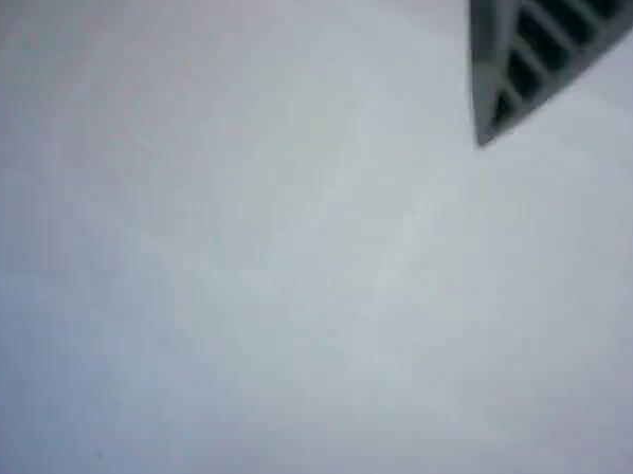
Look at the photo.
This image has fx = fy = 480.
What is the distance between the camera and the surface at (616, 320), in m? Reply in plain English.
It's about 0.205 m away.
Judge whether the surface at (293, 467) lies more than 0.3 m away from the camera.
Nope.
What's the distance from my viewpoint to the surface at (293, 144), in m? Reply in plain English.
The surface at (293, 144) sits about 0.191 m away.
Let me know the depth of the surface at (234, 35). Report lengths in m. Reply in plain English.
Roughly 0.183 m.
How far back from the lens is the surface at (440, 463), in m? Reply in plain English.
That's 0.219 m.
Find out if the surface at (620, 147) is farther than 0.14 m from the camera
Yep.
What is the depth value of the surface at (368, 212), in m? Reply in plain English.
Close to 0.196 m.
